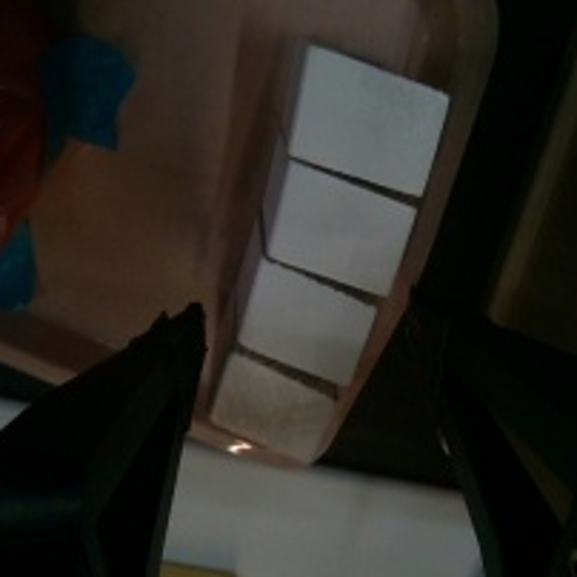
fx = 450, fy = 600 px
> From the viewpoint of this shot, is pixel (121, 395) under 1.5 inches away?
no
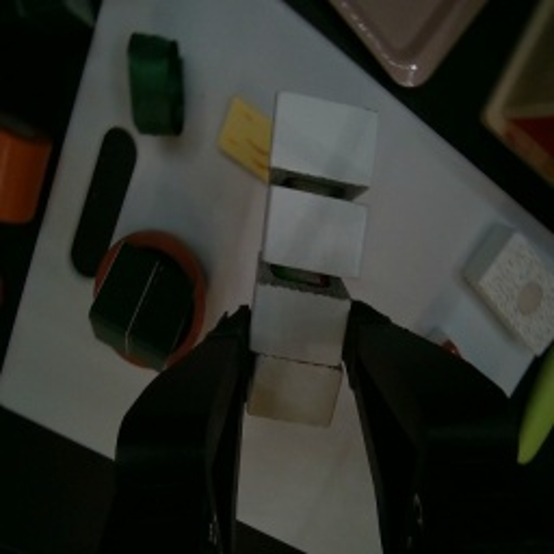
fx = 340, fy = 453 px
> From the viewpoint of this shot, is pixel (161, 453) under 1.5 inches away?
no
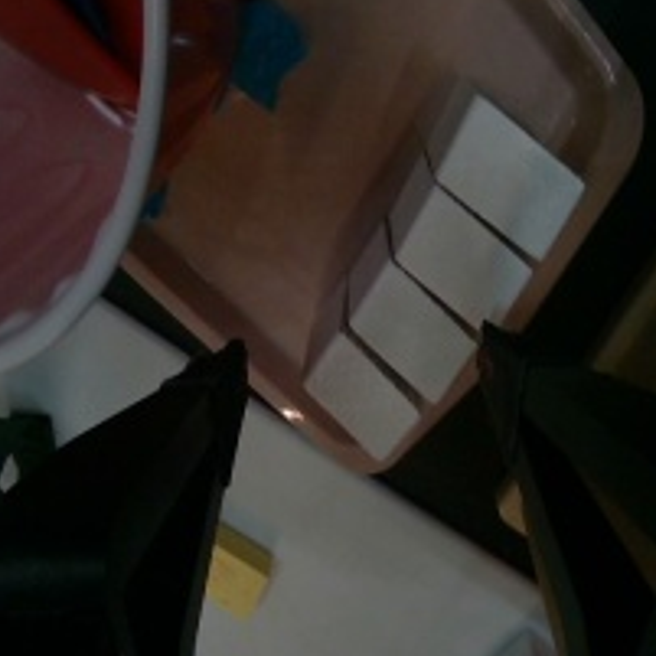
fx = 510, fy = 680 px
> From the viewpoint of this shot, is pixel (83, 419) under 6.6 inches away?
no
